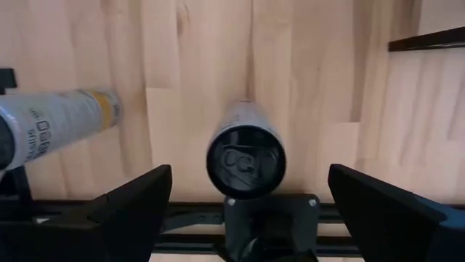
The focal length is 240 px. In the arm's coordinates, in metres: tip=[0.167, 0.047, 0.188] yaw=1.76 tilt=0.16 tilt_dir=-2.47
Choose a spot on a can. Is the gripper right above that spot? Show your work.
Can: pixel (245, 153)
Going straight down, the gripper lands at: (253, 145)
Offset right in the image ≈ -0.005 m
Offset up in the image ≈ -0.006 m
Image right, in the arm's axes = (cos(yaw), sin(yaw)) = (cos(1.76), sin(1.76)) = (-0.188, 0.982)
Image up, in the arm's axes = (-sin(yaw), cos(yaw)) = (-0.982, -0.188)
Move = offset right · image right + offset up · image up = -0.005 · (-0.188, 0.982) + (-0.006) · (-0.982, -0.188) = (0.007, -0.004) m
Goal = tip + move = (0.167, 0.047) + (0.007, -0.004) = (0.174, 0.043) m
Distance to move = √(0.007² + (-0.004)²) = 0.008 m
Lined up (within 0.02 m)? 0.008 < 0.02, so yes
